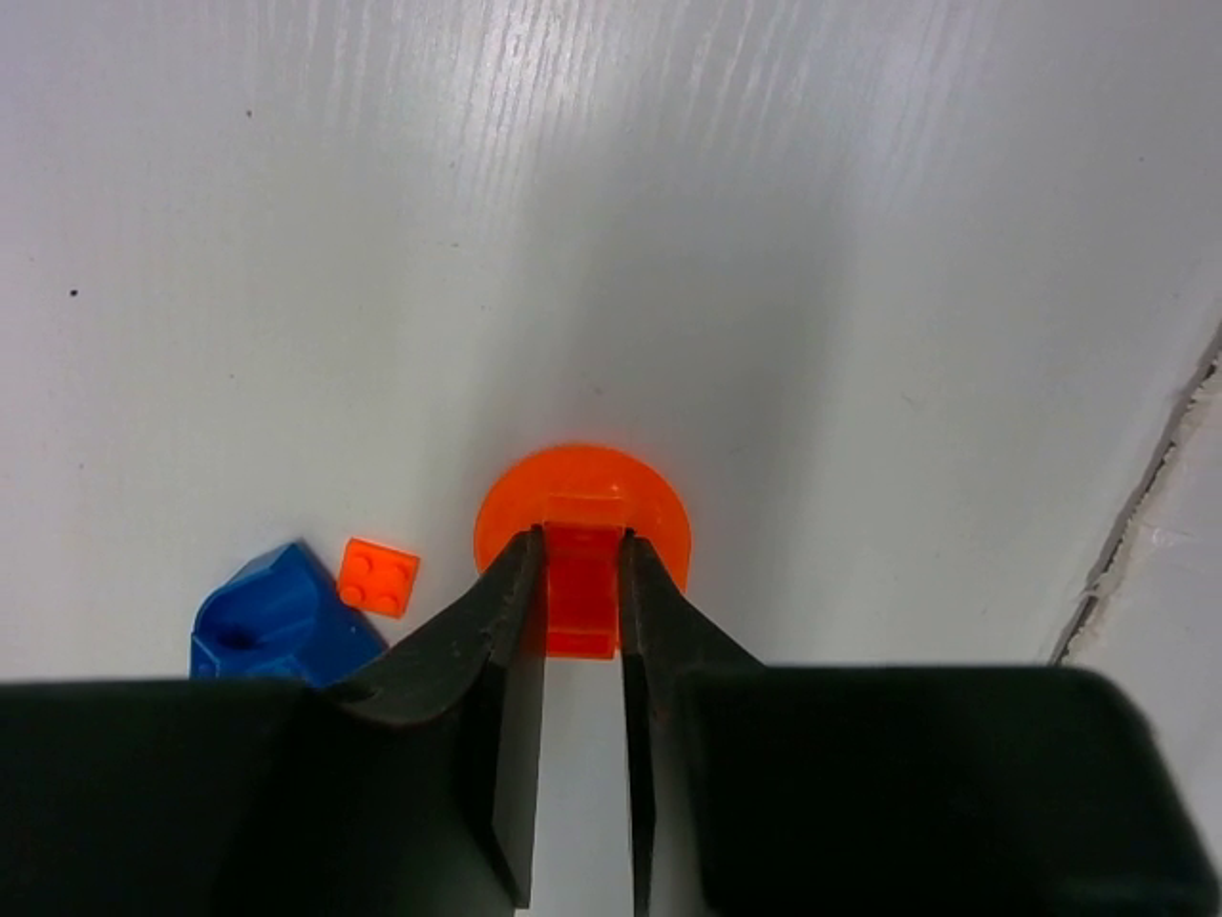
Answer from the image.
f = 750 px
Ignore everything else; how wide is the small orange brick (cm)? Leave out the unit.

1.6

Camera-to-orange round lego range (cm)? Leave out the unit.

14.5

The small orange brick — depth (cm)? Leave out the unit.

16.8

Quick one: depth of the worktop (cm)? Leave out the unit.

14.3

